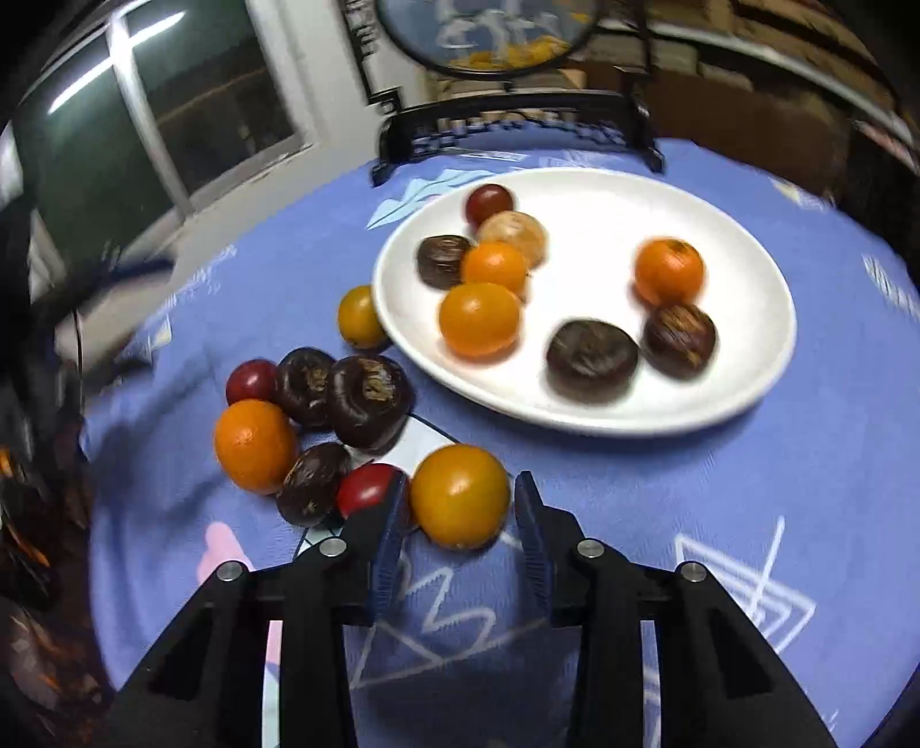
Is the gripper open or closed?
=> The gripper is open, with its two black fingers apart on either side of a round orange fruit.
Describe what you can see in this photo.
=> A black two-fingered gripper reaches over a table with a patterned cloth, where round orange, red and dark brown fruits lie in a cluster. More of them sit in a white plate, and behind it is a dark ornate stand holding a round panel. A window and some shelves are in the background.
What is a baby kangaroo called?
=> A joey
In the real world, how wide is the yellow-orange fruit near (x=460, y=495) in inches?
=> About 1.4 inches across.
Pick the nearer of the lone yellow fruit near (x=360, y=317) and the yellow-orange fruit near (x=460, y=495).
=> The yellow-orange fruit is the nearer one.
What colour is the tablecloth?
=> The tablecloth is mostly blue.
